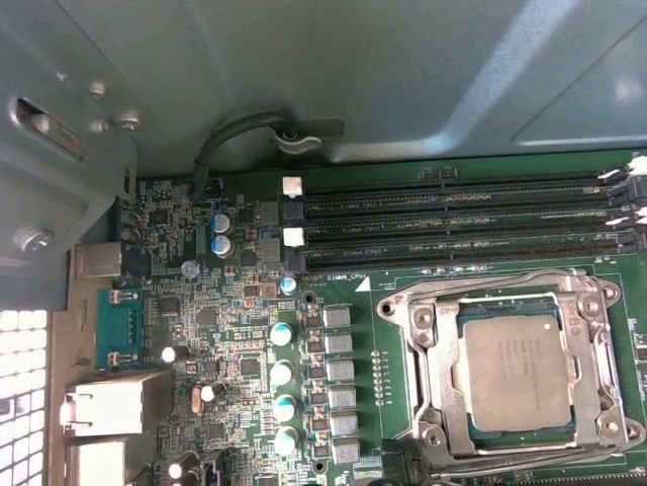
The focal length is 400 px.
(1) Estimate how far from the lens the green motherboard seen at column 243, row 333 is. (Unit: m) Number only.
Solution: 0.165
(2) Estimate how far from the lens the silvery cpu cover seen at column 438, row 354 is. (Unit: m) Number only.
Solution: 0.158
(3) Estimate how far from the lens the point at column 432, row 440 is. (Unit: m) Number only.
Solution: 0.155
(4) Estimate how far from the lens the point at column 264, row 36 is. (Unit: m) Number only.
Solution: 0.098
